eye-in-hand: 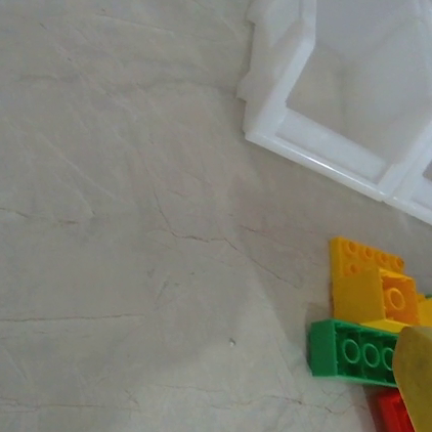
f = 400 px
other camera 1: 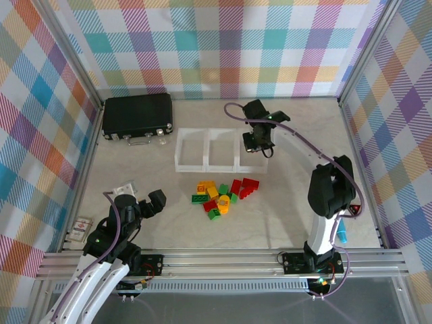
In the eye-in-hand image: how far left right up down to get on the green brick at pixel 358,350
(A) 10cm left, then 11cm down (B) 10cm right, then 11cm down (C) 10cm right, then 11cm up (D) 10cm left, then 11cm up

B

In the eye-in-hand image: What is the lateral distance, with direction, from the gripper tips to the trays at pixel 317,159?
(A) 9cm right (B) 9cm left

A

